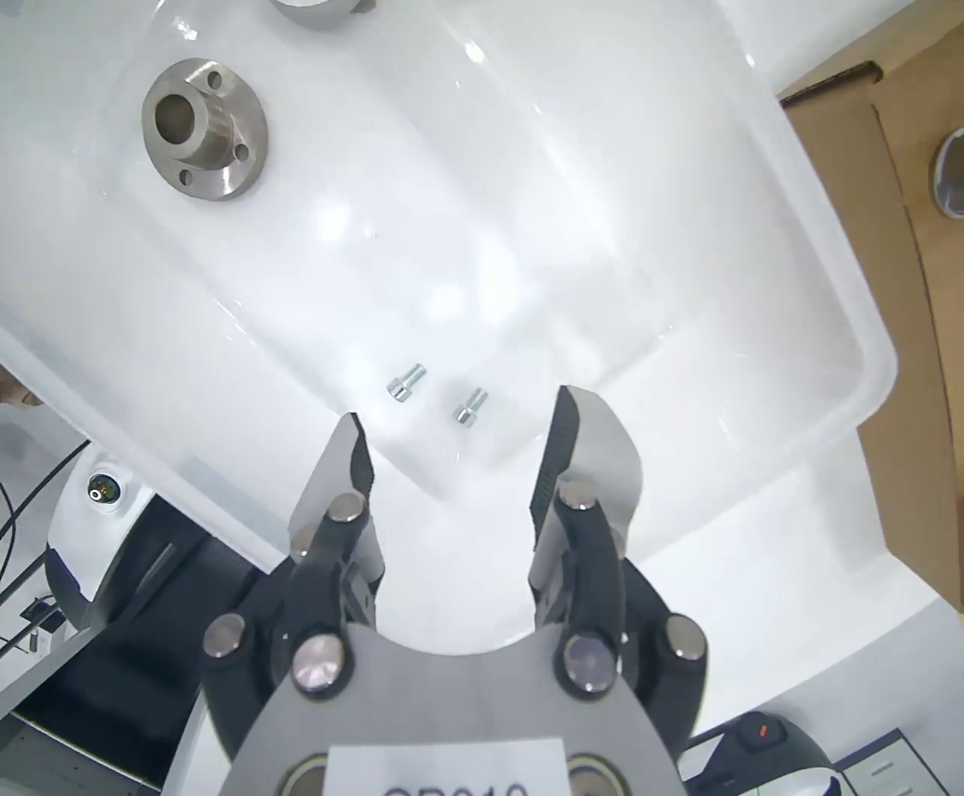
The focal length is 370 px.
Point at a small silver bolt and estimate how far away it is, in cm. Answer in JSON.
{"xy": [400, 388], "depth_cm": 21.2}
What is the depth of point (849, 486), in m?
0.227
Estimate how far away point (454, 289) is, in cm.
19.1
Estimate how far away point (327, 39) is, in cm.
14.8
